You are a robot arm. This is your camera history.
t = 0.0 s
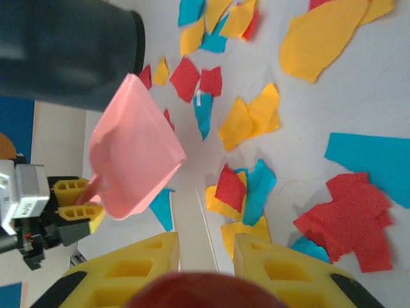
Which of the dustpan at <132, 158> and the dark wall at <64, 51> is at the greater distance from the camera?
The dark wall.

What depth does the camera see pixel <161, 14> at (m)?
Approximately 0.441 m.

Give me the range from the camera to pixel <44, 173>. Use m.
Approximately 0.252 m.

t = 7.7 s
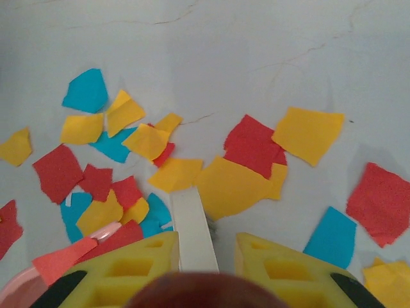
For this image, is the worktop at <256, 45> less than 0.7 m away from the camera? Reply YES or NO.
YES.

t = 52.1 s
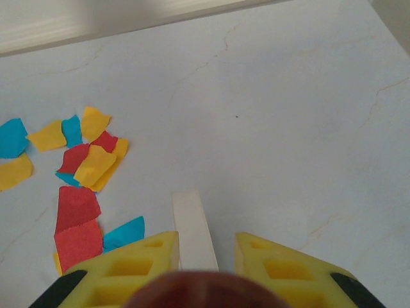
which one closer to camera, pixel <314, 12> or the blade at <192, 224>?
The blade at <192, 224>.

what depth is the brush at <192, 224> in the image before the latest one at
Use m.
Approximately 0.164 m.

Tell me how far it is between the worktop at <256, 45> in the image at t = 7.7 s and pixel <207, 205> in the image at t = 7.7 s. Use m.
Approximately 0.217 m.

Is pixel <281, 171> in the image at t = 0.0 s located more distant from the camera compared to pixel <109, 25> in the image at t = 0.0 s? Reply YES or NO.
NO.

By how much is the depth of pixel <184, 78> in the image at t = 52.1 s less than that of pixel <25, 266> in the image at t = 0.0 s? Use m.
0.341 m.

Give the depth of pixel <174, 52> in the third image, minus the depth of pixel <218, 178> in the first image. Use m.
0.103 m.

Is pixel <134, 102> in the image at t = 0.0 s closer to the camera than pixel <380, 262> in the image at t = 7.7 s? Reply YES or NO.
NO.

